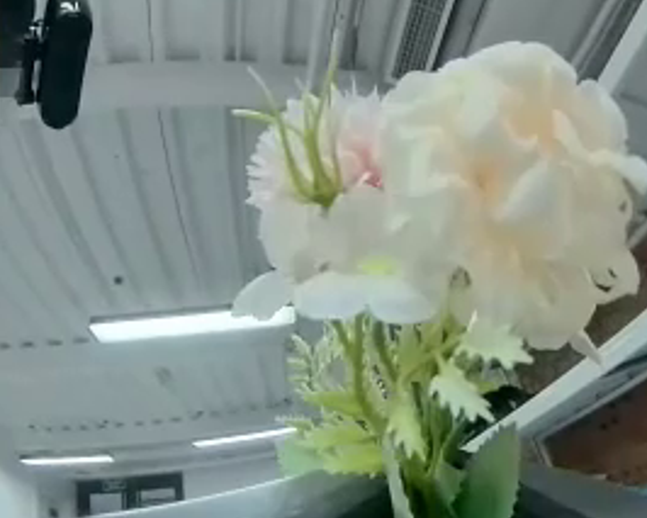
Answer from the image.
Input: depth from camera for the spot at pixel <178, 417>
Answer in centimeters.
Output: 443.7
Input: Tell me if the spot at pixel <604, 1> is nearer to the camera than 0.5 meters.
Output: no
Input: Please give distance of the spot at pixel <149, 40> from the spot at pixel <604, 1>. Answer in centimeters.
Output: 178.6
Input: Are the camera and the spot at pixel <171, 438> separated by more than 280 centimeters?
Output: yes
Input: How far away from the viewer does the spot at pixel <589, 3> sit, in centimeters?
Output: 99.8
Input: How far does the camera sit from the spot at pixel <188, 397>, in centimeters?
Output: 402.9
